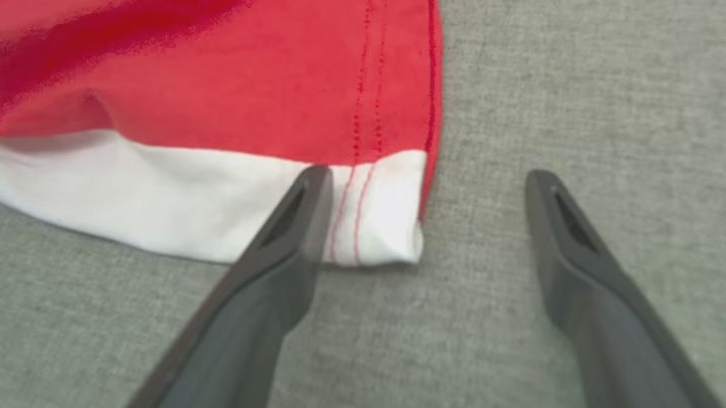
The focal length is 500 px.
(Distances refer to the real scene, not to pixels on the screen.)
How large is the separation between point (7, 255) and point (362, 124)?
0.09 meters

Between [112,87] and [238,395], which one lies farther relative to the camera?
[112,87]

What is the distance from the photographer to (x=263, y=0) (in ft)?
0.49

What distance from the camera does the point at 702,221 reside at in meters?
0.09

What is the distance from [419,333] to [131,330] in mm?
60

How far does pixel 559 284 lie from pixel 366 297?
37mm

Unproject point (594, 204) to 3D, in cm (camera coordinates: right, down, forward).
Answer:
(4.7, 0.0, 9.7)

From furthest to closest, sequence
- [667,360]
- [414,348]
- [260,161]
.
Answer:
[260,161]
[414,348]
[667,360]

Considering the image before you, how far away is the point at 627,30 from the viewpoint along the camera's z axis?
0.378 ft

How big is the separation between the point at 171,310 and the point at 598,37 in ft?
0.39

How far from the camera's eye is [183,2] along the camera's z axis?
14.7 centimetres

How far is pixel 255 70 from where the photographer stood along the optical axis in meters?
0.14

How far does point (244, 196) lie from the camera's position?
11.9 centimetres

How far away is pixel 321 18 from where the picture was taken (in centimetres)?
13.9

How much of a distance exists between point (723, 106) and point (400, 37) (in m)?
0.08

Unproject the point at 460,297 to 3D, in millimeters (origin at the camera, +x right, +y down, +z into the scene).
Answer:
(19, 18, 95)

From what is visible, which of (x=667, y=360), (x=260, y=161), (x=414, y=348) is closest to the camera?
(x=667, y=360)

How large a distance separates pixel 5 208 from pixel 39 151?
1.7cm

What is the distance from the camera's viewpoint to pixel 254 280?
0.08 m

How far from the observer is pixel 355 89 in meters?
0.12

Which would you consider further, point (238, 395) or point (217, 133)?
point (217, 133)

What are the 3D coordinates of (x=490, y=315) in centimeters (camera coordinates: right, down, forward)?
(2.4, 2.1, 9.2)

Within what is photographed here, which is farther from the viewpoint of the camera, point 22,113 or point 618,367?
point 22,113
